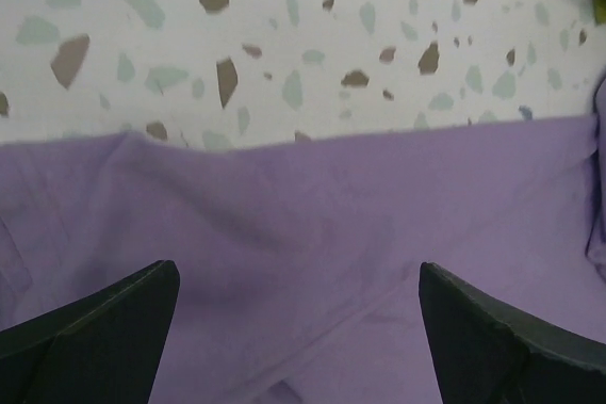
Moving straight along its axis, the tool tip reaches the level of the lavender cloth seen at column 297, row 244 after 60 mm.
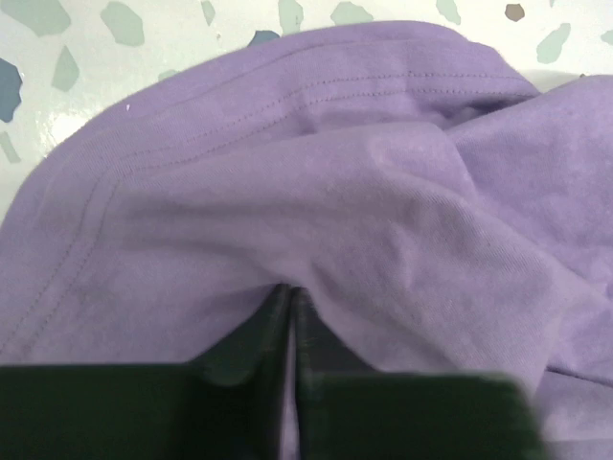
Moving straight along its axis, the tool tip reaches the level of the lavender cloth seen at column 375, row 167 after 11 mm.
